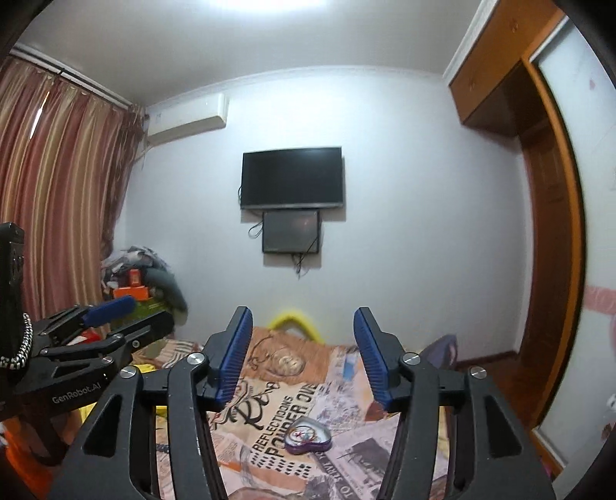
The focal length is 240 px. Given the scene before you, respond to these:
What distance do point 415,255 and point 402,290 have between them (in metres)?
0.271

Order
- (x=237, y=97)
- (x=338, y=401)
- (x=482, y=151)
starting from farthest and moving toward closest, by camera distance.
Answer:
(x=237, y=97) → (x=482, y=151) → (x=338, y=401)

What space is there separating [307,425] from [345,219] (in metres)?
1.373

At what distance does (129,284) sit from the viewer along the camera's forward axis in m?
1.384

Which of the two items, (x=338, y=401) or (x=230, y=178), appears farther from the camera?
(x=230, y=178)

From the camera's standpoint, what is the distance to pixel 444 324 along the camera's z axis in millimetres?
1520

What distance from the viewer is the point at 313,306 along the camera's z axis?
1.665 m

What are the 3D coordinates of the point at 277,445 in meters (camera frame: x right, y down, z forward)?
(-0.050, 0.415, 0.390)

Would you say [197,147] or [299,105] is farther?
[197,147]

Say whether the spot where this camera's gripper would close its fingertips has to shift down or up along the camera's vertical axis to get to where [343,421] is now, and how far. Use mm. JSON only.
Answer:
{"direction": "down", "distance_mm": 379}

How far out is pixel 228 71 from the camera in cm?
159.0

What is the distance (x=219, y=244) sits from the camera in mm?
1760

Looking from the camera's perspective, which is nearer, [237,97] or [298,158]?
[298,158]

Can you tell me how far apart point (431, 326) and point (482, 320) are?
1.676 ft

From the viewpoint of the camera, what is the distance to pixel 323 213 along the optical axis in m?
1.641

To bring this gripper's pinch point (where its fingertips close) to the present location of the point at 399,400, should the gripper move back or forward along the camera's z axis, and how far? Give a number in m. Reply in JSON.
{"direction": "back", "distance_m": 0.068}

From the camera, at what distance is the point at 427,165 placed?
151.3 centimetres

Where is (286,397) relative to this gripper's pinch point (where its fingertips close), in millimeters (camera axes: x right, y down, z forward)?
(-38, 352, 435)

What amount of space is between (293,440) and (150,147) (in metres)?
2.569

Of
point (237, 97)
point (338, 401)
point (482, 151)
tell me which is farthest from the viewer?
point (237, 97)

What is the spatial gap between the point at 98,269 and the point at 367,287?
2.180m

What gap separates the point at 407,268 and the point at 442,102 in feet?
4.903

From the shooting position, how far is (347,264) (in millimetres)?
1623

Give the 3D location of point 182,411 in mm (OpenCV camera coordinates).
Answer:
(-34, 45, 51)

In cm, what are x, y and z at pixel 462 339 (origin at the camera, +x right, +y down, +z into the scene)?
(131.2, 68.8, 149.5)

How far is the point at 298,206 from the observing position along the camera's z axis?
5.240 feet

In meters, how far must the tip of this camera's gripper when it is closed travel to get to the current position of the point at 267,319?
1.667
